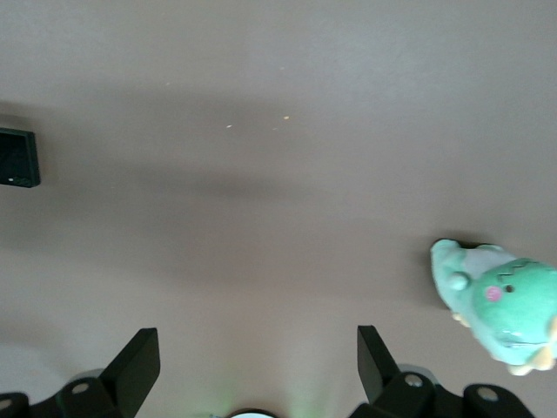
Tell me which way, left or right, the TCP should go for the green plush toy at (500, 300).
right
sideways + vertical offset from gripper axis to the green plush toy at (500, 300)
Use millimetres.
255 right and 63 down
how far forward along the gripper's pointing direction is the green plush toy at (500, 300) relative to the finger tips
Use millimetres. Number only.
195
